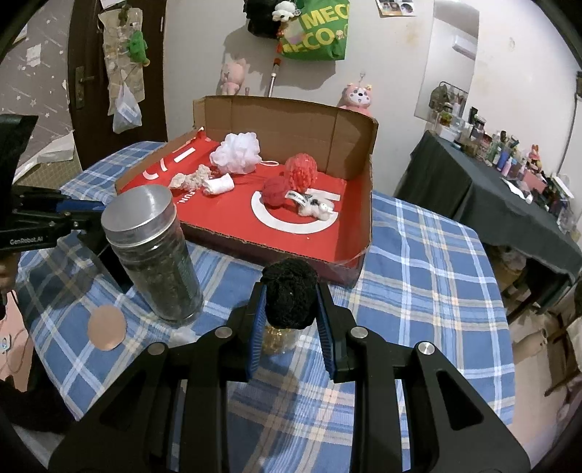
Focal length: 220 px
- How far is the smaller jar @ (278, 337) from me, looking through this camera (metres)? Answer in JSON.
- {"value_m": 0.164}
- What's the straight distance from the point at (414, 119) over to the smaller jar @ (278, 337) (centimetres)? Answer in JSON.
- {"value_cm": 131.3}
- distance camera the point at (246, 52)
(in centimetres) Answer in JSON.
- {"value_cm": 101.7}
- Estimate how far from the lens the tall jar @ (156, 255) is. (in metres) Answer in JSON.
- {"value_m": 0.130}
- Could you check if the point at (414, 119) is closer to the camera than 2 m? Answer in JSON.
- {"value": true}
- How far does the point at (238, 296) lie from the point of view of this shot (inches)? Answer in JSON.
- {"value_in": 8.8}
